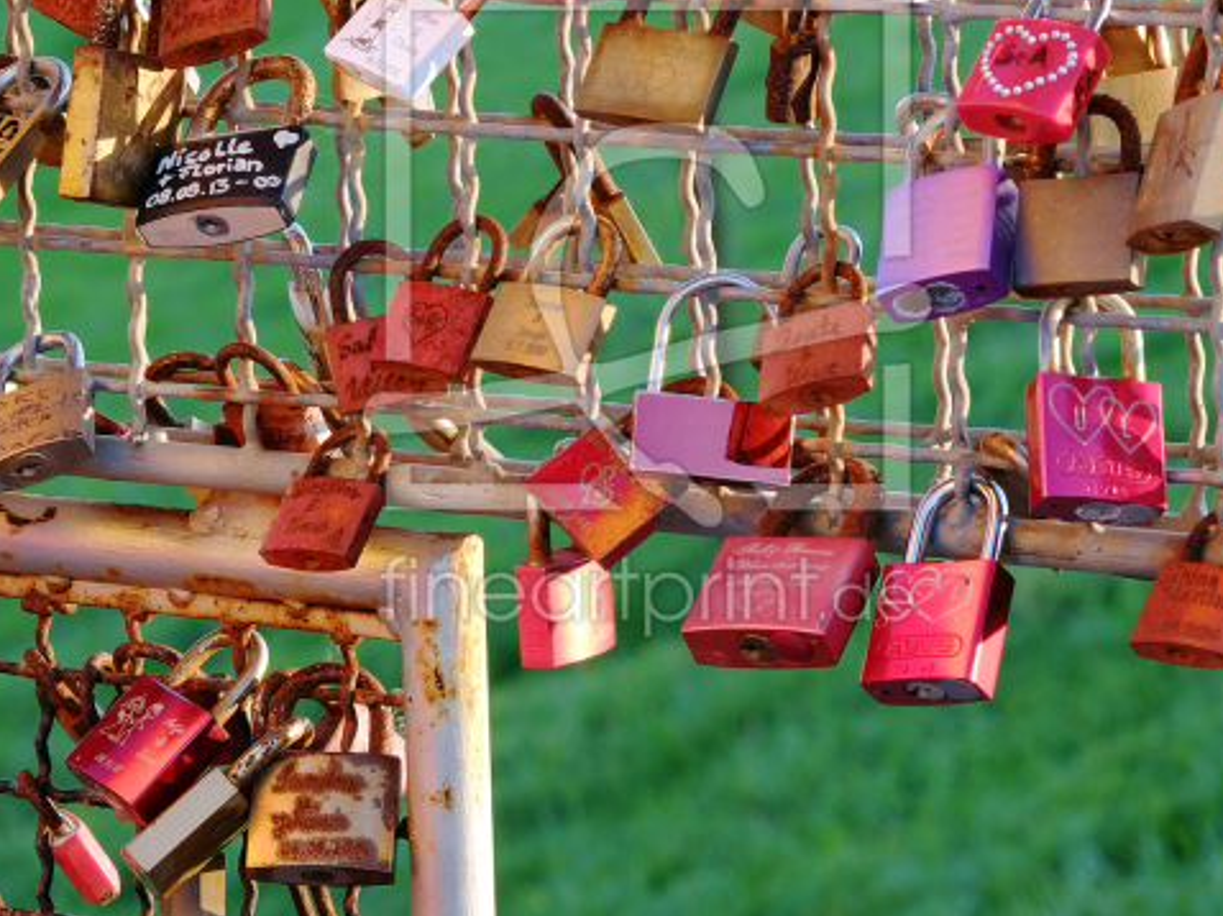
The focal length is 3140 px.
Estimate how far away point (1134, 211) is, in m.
0.838
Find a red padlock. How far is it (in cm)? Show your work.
Location: (942, 612)
Edges: (914, 704), (983, 479)
Apparent span = sqrt((983 - 914)^2 + (704 - 479)^2) = 235 px
Real span ≈ 6.4 cm
Distance from the camera = focal length * real span / apparent span = 3140 * 6.4 / 235 = 85.5 cm
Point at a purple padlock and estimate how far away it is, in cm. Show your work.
Location: (945, 239)
Edges: (914, 321), (981, 162)
Apparent span = sqrt((981 - 914)^2 + (321 - 162)^2) = 173 px
Real span ≈ 4.7 cm
Distance from the camera = focal length * real span / apparent span = 3140 * 4.7 / 173 = 85.3 cm
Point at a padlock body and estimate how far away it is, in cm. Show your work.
Location: (779, 602)
Edges: (684, 635), (873, 569)
Apparent span = sqrt((873 - 684)^2 + (635 - 569)^2) = 200 px
Real span ≈ 5.6 cm
Distance from the camera = focal length * real span / apparent span = 3140 * 5.6 / 200 = 87.9 cm
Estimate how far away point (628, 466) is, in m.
0.896
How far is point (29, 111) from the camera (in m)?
0.956
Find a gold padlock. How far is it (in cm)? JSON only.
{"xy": [666, 52], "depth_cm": 88.2}
